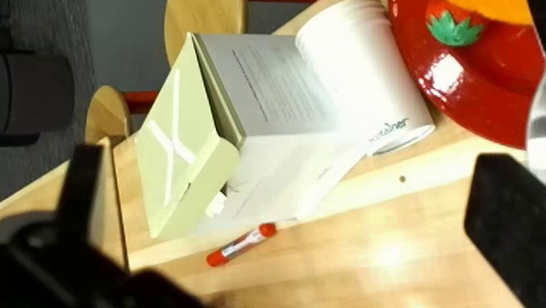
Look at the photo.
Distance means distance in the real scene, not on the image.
Distance of point x=480, y=142 relative to point x=42, y=120?

3.857 metres

Compute the depth of point x=123, y=199 in camera coordinates.

1.127 metres

Determine the distance from point x=355, y=45 to point x=504, y=242.

0.400 metres

What's the distance from my viewpoint to point x=42, y=120?

4.033 metres

Guess how far point x=355, y=45 is from the lens.

0.541 metres

Determine whether point x=238, y=286 is positioned at a distance of less than 0.41 metres from the camera. True or false?

false

